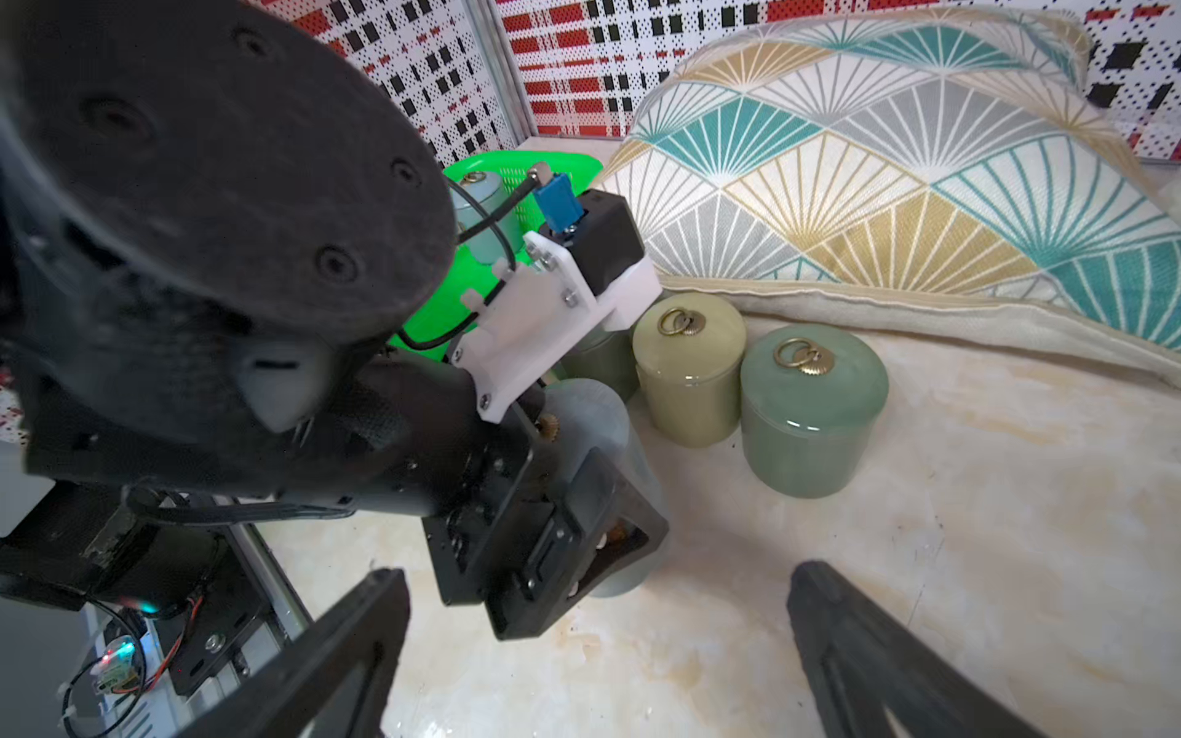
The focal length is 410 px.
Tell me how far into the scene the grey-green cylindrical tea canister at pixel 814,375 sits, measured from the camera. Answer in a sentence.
From where the picture was taken, the grey-green cylindrical tea canister at pixel 814,375 is about 24.1 cm away.
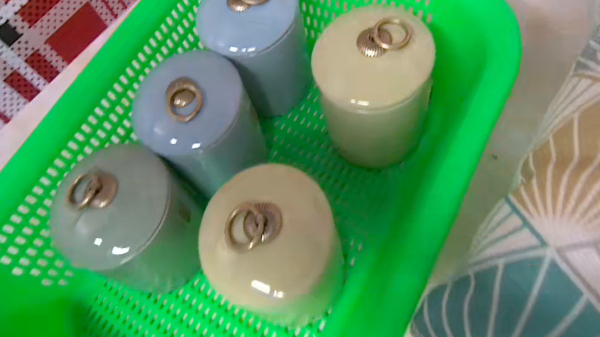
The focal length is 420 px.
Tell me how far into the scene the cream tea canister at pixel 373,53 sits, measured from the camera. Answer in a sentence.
From where the picture was taken, the cream tea canister at pixel 373,53 is about 26.3 cm away.
